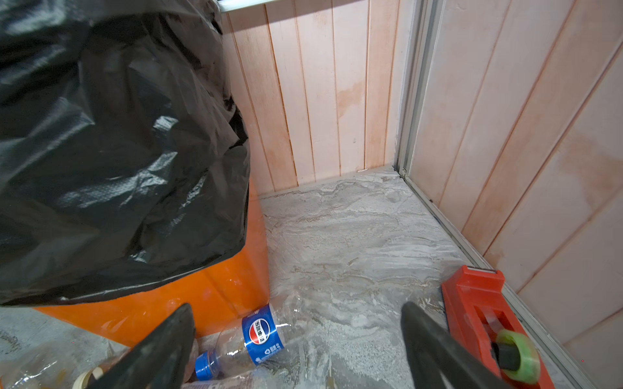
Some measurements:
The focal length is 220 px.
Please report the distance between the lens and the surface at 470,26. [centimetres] ~33.9cm
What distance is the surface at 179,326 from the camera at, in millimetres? ~82mm
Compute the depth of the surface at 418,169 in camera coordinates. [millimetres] ~547mm
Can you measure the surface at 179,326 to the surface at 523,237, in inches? ~18.1in
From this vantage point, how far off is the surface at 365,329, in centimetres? ~31.0cm
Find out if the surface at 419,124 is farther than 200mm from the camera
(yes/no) yes
